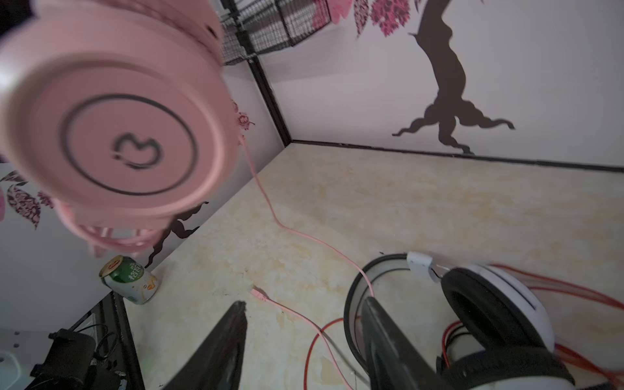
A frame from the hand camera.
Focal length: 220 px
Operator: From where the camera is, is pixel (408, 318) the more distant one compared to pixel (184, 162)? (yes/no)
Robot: Yes
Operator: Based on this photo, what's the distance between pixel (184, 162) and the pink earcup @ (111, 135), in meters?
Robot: 0.032 metres
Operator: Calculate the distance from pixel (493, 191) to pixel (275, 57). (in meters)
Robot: 0.694 metres
